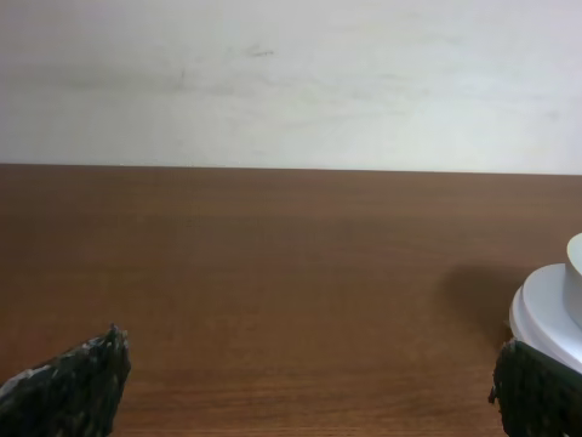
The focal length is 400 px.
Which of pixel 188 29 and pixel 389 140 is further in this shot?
pixel 389 140

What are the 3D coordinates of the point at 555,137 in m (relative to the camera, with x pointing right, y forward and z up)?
(0.424, 0.597, 0.129)

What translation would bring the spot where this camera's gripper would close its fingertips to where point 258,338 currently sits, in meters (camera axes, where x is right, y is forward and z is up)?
(-0.031, 0.229, -0.064)

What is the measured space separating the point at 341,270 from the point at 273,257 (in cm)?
7.3

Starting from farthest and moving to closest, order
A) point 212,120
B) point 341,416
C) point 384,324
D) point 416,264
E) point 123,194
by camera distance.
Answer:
point 212,120 > point 123,194 > point 416,264 > point 384,324 > point 341,416

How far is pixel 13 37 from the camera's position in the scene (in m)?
0.54

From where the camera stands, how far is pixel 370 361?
0.30 metres

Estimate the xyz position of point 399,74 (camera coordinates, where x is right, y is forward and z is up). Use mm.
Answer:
(157, 556, 207)

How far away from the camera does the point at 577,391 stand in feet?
0.22

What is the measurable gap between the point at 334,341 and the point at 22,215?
409mm

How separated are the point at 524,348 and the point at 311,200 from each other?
1.489 feet

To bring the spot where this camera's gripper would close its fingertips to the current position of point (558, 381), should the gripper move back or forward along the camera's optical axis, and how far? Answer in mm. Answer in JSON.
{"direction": "back", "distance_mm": 23}

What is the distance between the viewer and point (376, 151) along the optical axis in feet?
2.01

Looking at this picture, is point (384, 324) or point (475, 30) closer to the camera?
point (384, 324)

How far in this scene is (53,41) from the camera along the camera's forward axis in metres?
0.55

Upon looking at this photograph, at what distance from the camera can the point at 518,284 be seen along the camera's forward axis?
0.38m

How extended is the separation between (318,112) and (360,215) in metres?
0.18

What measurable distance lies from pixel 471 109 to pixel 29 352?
60.5 cm

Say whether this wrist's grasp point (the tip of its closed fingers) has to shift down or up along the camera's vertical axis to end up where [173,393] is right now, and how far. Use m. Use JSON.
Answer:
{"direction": "down", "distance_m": 0.089}

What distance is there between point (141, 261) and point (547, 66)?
0.60 meters

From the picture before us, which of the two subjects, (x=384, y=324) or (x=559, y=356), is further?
(x=384, y=324)

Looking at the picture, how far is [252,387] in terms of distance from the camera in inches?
11.16

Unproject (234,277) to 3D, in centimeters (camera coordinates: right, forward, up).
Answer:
(-5.4, 39.2, -5.8)

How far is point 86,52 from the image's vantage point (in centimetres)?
55.1

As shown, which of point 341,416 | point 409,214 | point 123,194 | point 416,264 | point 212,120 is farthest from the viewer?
point 212,120

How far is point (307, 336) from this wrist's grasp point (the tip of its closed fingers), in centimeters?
23.9

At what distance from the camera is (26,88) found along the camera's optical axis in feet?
1.89
